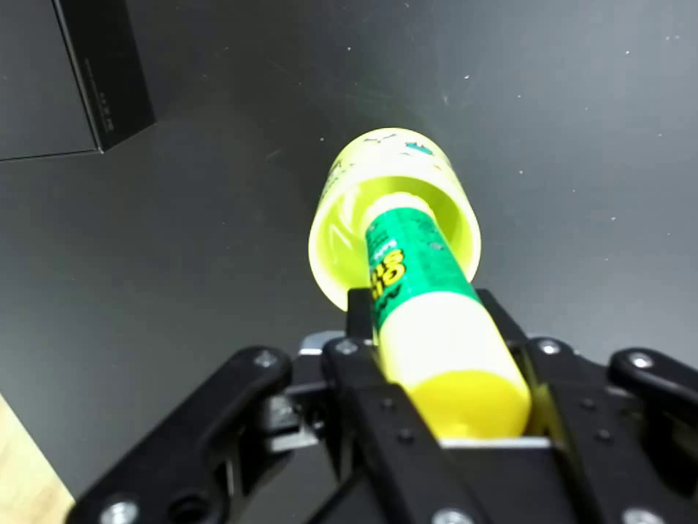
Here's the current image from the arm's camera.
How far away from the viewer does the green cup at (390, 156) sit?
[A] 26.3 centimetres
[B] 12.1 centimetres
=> A
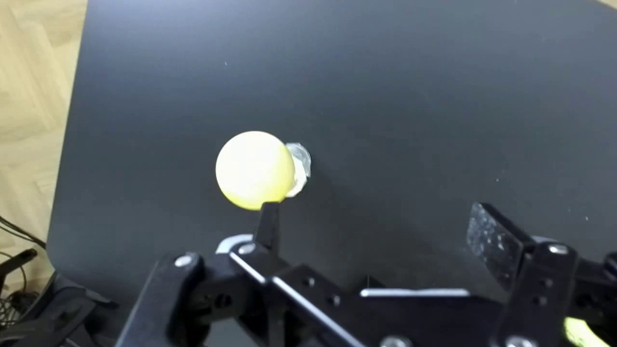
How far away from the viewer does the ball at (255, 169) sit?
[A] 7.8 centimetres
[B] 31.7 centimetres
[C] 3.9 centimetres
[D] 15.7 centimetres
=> B
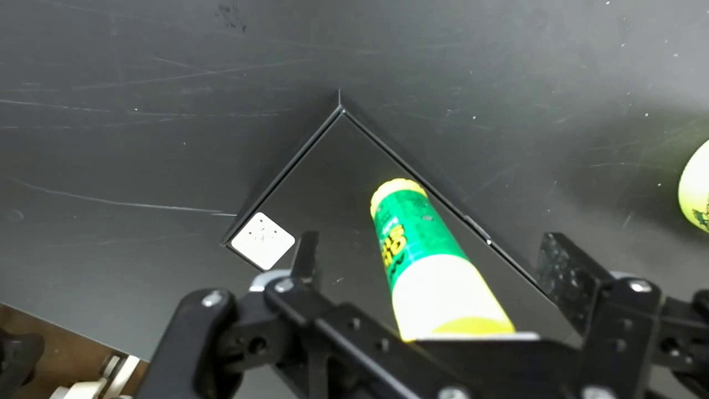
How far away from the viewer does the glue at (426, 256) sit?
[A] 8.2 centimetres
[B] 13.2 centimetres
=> B
